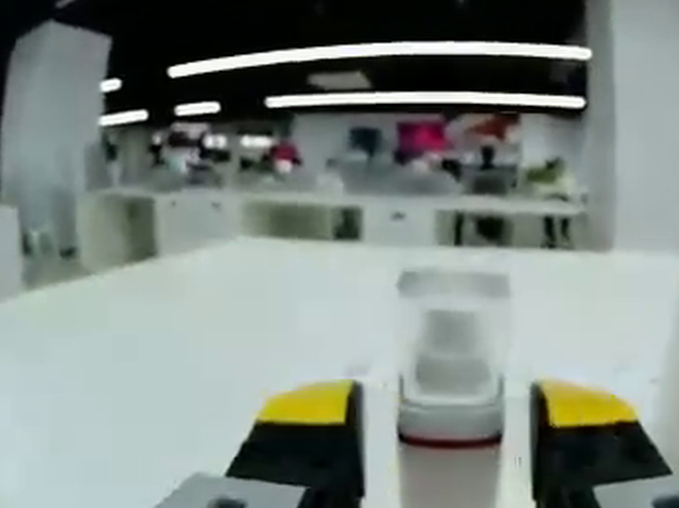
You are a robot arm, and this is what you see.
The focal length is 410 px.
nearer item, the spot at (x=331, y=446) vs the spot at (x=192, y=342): The spot at (x=331, y=446)
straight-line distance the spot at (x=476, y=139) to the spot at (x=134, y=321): 439.5 centimetres
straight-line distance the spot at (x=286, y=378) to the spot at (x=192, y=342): 11.9 centimetres
